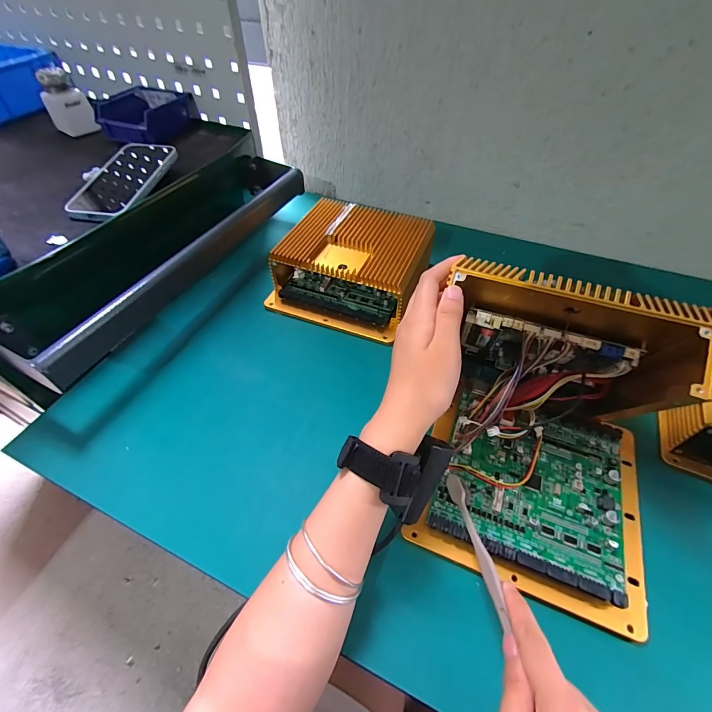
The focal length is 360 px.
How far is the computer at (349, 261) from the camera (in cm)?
49.6
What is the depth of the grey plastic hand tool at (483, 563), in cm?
27.7
